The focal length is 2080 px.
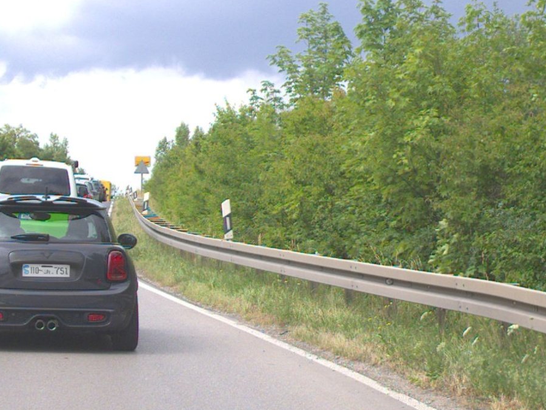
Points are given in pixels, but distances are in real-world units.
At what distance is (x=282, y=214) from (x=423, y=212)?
792 cm

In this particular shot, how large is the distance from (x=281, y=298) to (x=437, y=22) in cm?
431

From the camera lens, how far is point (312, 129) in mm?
35094

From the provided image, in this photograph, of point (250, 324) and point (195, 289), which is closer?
point (250, 324)

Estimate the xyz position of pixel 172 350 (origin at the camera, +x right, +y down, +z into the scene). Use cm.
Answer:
(-94, 134, 1930)

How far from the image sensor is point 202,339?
20520 mm

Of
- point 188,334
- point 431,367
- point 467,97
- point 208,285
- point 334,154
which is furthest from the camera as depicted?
point 334,154

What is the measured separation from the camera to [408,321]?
20480 millimetres

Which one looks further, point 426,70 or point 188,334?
point 426,70

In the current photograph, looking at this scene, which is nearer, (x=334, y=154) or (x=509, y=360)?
(x=509, y=360)

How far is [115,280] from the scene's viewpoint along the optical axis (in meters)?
18.3

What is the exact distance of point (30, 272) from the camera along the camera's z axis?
17.9 meters

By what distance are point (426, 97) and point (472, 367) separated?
391 inches

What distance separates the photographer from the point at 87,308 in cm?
1812

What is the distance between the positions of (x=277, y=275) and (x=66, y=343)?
9.16m

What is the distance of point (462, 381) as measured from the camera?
16.0 meters

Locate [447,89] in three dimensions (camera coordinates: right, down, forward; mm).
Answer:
(2177, -1429, 25951)

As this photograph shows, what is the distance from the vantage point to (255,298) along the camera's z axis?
26.0 m

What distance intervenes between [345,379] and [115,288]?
241 centimetres

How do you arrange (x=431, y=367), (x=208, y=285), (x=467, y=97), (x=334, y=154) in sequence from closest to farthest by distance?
1. (x=431, y=367)
2. (x=467, y=97)
3. (x=208, y=285)
4. (x=334, y=154)

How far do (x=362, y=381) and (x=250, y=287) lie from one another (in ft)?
35.7

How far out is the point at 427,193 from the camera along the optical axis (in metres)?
26.5

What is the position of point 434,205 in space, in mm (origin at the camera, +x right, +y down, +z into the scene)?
(2030, 5, 26161)
